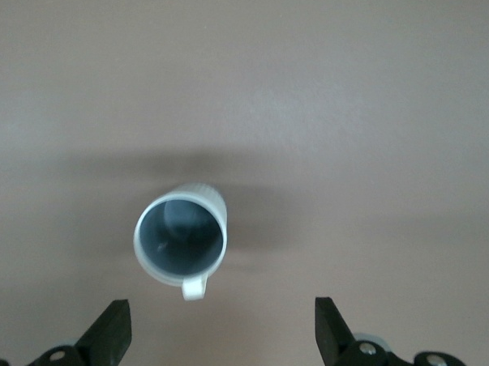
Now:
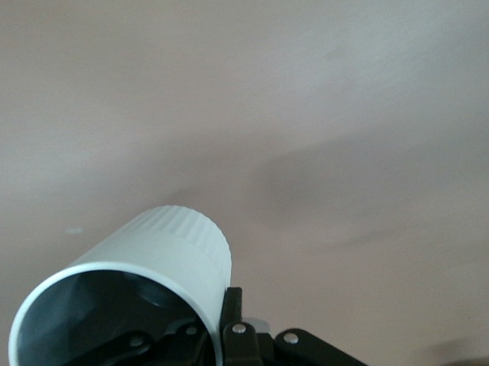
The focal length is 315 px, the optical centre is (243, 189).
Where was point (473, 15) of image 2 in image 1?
[165, 148]
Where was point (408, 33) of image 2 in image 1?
[119, 145]
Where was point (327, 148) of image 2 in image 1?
[46, 210]
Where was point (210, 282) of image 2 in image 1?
moved
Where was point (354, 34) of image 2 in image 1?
[80, 132]
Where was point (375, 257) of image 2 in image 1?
[73, 308]
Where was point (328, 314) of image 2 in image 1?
[27, 346]
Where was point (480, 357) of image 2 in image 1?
out of view
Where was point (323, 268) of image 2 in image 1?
[29, 305]
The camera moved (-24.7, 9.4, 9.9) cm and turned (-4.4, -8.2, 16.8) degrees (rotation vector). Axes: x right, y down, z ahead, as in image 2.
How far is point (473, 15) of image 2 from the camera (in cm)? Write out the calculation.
Match in image 1: (165, 148)
Lens distortion: small
With the camera's turn undone = (165, 148) rotated by (4.4, 8.2, -16.8) degrees = (199, 142)
Disparity in x = 199 - 473 = -274 px
Pixels from centre = 199 - 243 = -44 px
Depth = (focal length * move right - pixels from centre * move ahead) / disparity = (315 * (-24.7) - (-44) * 9.9) / (-274) = (-7780.5 - (-435.6)) / (-274) = -7344.9 / (-274) = 26.8 cm
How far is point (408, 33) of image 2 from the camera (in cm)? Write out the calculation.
Match in image 1: (119, 145)
Lens distortion: small
With the camera's turn undone = (119, 145) rotated by (4.4, 8.2, -16.8) degrees = (157, 153)
Disparity in x = 157 - 408 = -251 px
Pixels from centre = 157 - 243 = -86 px
Depth = (focal length * move right - pixels from centre * move ahead) / disparity = (315 * (-24.7) - (-86) * 9.9) / (-251) = (-7780.5 - (-851.4)) / (-251) = -6929.1 / (-251) = 27.6 cm
